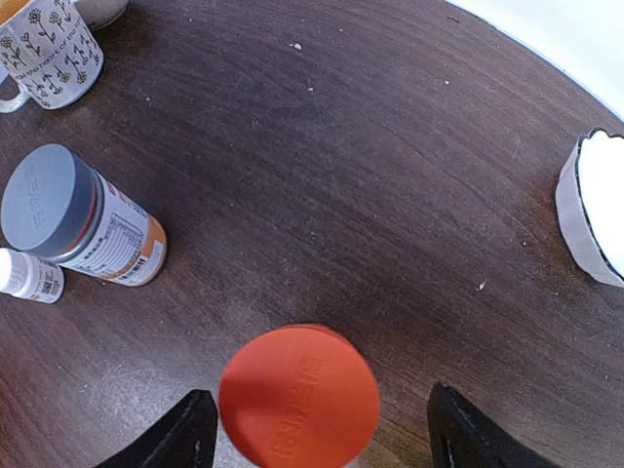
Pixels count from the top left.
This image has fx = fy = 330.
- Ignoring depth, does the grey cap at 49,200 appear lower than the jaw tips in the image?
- No
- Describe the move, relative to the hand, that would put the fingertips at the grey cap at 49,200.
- Left 11.6 centimeters, up 5.5 centimeters, forward 4.2 centimeters
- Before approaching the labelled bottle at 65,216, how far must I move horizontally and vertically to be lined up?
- Left 10.5 centimeters, up 4.9 centimeters
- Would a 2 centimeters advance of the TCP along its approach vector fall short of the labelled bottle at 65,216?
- Yes
